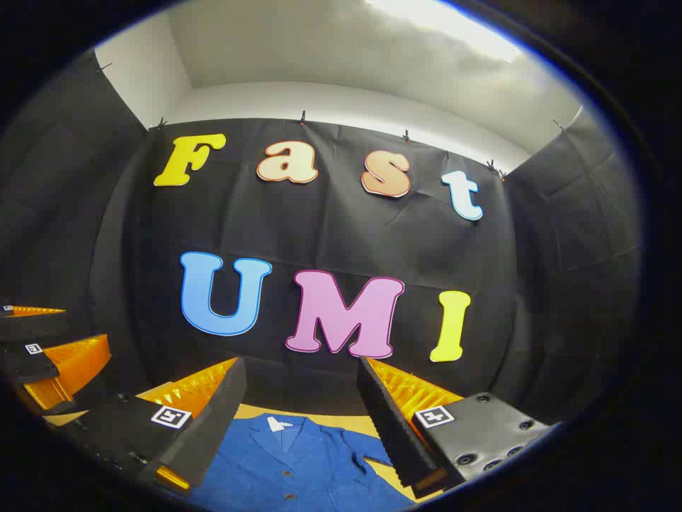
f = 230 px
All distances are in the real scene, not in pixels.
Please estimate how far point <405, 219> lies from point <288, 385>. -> 802mm
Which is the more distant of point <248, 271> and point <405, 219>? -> point <405, 219>
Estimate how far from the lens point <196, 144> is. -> 749mm
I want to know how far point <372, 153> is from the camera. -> 899mm
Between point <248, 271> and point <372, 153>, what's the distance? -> 749mm
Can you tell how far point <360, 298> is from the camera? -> 725mm
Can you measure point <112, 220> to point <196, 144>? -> 532mm
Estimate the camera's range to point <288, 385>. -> 658mm
